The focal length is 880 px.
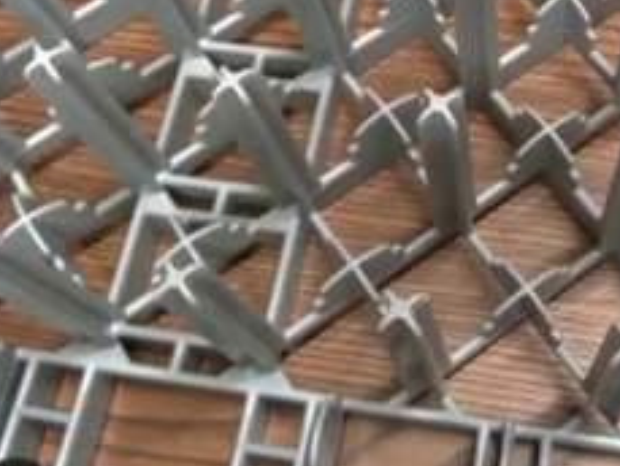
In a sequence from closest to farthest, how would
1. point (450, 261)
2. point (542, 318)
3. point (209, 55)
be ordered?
point (542, 318), point (450, 261), point (209, 55)

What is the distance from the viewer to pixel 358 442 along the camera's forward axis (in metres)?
0.28

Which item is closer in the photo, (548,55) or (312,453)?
(312,453)

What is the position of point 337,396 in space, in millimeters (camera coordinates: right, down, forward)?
(9, 50, 273)

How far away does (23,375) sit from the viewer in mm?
299

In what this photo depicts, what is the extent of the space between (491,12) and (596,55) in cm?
5.8

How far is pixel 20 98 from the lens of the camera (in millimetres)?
347

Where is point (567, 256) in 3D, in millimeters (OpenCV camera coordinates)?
(85, 8, 283)

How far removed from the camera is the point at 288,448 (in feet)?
0.91

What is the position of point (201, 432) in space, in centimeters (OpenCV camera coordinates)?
(-3.2, 6.2, 28.7)

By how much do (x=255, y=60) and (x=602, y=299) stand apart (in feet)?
0.48

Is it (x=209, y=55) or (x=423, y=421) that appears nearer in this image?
(x=423, y=421)

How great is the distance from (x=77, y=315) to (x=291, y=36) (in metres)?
0.13

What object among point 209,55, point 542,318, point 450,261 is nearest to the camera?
point 542,318

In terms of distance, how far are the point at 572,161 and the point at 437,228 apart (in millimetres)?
55

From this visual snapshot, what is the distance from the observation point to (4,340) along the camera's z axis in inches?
12.13

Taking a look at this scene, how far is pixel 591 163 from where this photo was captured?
0.951 feet

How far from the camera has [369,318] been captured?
0.946 ft

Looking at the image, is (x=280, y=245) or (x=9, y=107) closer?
(x=280, y=245)

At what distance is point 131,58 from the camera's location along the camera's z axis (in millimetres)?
344

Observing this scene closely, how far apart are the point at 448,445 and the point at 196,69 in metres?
0.16

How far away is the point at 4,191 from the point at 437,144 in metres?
0.18

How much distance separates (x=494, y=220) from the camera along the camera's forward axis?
0.957 feet
